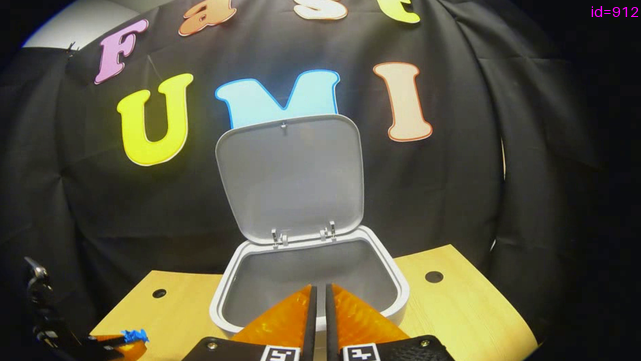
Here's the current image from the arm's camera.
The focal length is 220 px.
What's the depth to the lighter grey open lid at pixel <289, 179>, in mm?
299 mm
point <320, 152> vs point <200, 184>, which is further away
point <200, 184>
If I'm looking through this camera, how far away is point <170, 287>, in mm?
500 mm
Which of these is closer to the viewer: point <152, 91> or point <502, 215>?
point <152, 91>
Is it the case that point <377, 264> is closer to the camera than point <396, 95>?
yes
